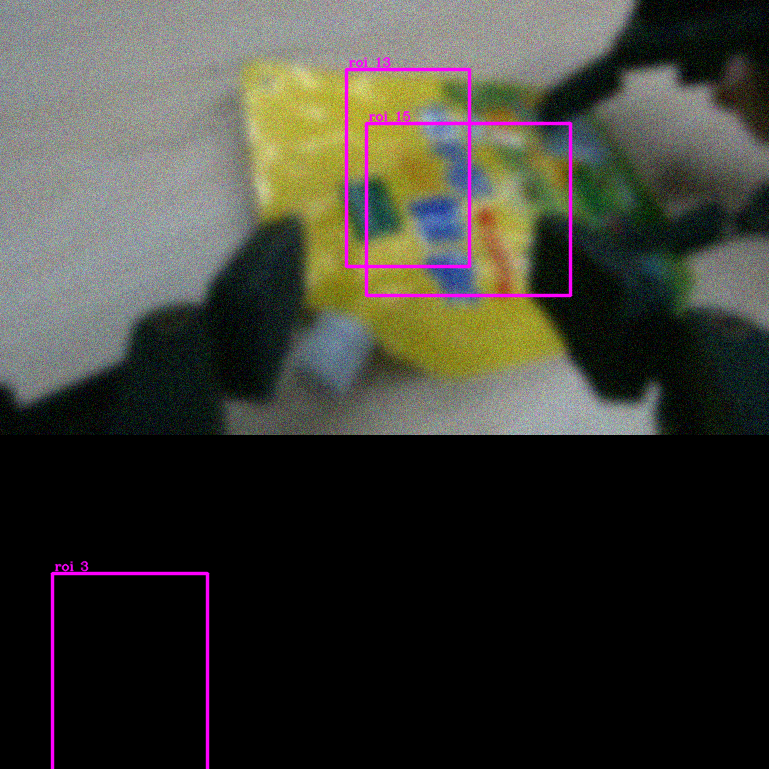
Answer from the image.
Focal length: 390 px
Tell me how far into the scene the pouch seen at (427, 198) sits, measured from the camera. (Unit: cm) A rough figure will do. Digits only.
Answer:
16
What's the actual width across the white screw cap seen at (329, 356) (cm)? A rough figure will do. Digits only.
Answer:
2
